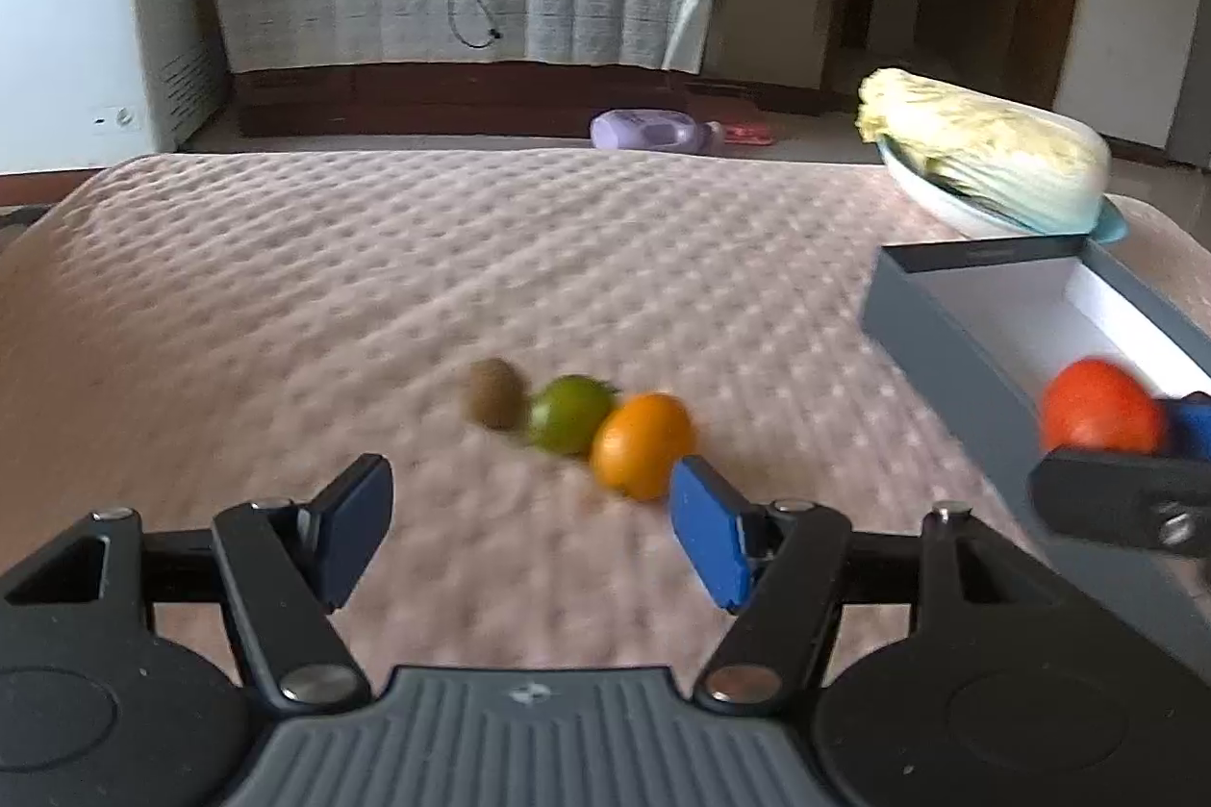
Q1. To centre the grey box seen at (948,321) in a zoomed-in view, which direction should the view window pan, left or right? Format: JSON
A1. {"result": "right"}

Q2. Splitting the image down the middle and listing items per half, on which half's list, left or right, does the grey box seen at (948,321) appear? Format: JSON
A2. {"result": "right"}

